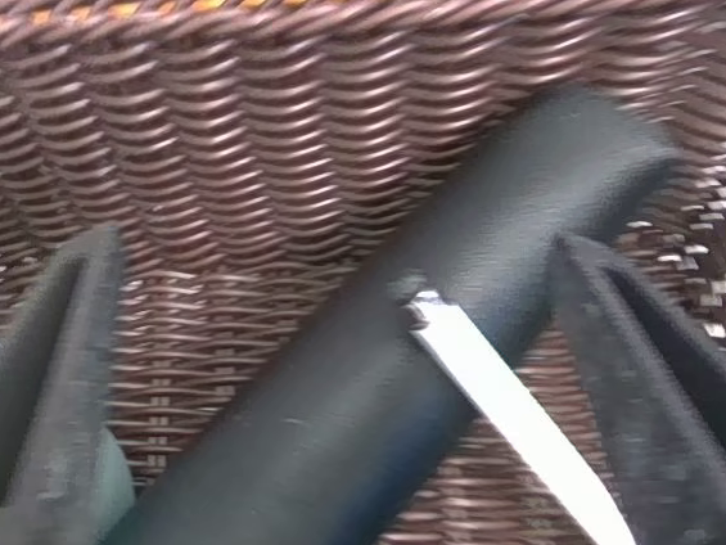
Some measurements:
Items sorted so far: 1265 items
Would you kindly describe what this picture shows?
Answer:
A dark, elongated object and a white strip with a shiny metallic end lie against a brown woven surface, with gripper jaws at the left and right.
the depth at point (515, 253)? Tell me briefly.
Answer:
Looks like 199 millimetres.
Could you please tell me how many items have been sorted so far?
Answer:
1265 items
does the spot at (531, 432) exceed 400 millimetres in distance from the camera
(yes/no)
Answer:
no
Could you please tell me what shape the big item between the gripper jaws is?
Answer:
It is long and rounded, rather like a tube.
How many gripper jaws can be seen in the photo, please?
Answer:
There are two gripper jaws in view.
